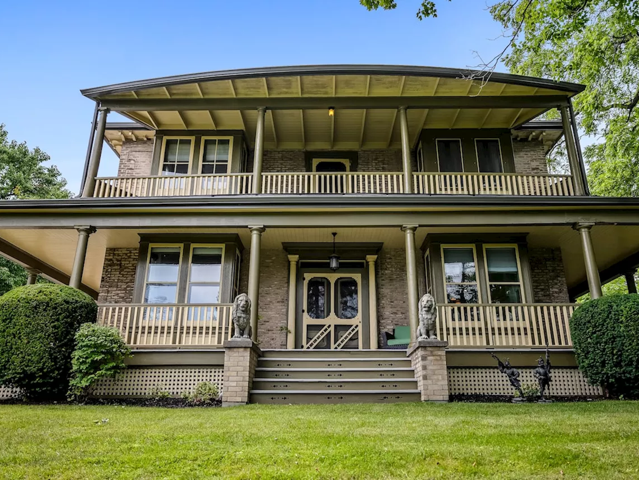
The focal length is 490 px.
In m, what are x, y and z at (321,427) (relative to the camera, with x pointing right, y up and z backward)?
(0.03, -2.14, -5.59)

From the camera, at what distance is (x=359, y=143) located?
13727 millimetres

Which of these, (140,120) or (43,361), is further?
(140,120)

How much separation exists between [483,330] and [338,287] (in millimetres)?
3980

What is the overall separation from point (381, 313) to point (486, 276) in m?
2.70

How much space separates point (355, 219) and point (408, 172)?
175 centimetres

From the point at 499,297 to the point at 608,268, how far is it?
5133 millimetres

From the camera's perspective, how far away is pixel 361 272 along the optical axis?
12.8m

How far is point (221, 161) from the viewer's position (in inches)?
519

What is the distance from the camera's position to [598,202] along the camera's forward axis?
10259mm

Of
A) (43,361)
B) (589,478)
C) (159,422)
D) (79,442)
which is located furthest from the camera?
(43,361)

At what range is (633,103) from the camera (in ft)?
54.1

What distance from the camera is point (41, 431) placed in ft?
17.9

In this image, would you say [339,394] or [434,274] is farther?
[434,274]

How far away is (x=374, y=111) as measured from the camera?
40.2 ft

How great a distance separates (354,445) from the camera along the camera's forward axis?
15.5 feet

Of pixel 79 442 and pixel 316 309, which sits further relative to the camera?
pixel 316 309

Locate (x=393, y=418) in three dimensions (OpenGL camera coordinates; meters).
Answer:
(0.94, -2.28, -6.27)

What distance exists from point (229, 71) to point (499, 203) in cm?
670

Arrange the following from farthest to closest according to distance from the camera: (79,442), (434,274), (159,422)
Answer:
(434,274)
(159,422)
(79,442)

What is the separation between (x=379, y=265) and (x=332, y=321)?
1.91 metres

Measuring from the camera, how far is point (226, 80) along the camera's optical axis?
1133 centimetres

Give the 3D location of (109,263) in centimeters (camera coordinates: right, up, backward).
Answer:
(-548, -60, -1282)
